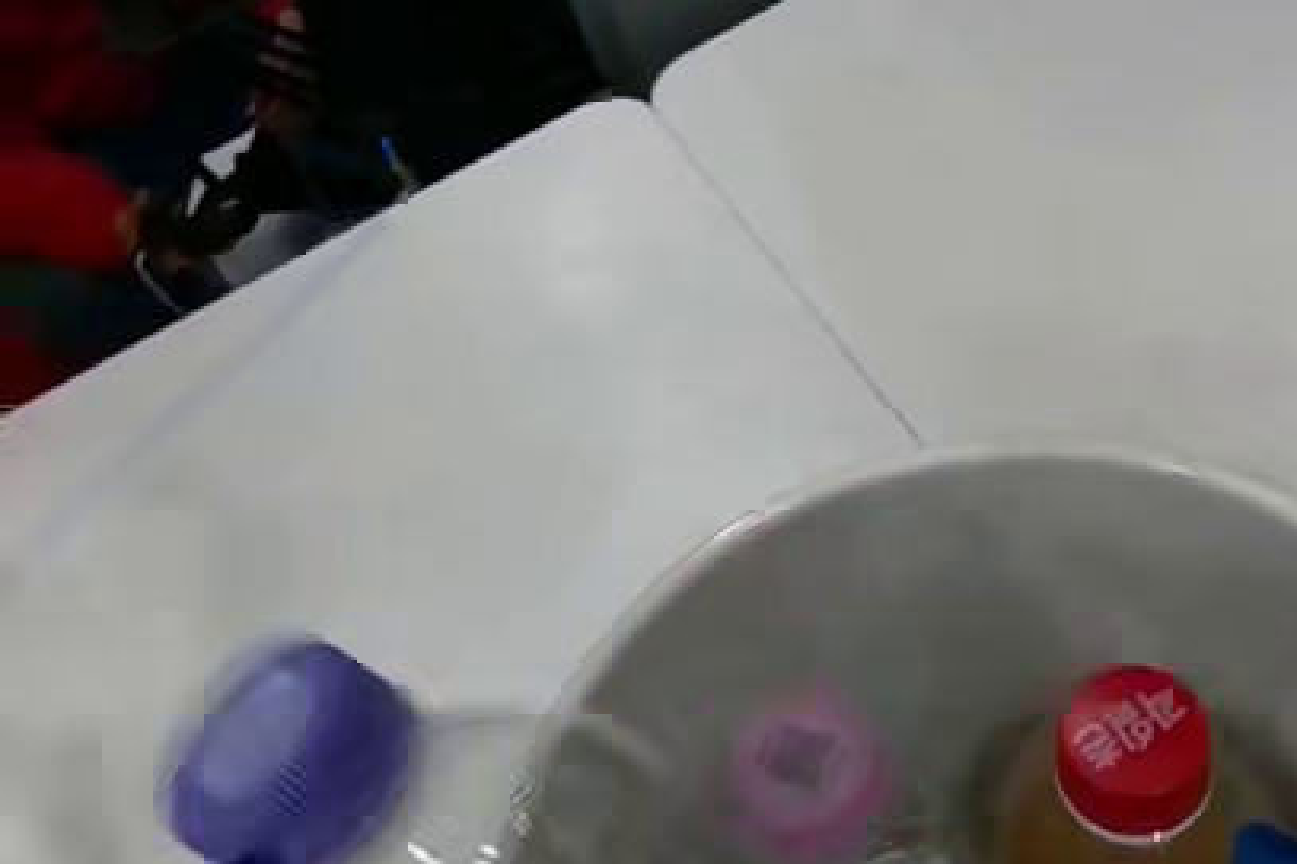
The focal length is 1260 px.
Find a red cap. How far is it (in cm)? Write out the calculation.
Location: (1136, 750)
Endpoints: (1132, 667), (1132, 843)
Size in the image = 843 - 667 = 176 px
True size: about 3.7 cm
Distance from the camera = focal length * true size / size in the image = 1260 * 3.7 / 176 = 26.5 cm
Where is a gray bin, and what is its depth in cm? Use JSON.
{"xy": [957, 540], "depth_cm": 30.7}
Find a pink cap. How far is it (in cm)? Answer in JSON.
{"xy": [801, 769], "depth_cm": 26.7}
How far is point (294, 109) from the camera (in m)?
1.576
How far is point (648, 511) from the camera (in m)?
0.597
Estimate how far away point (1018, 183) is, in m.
0.659
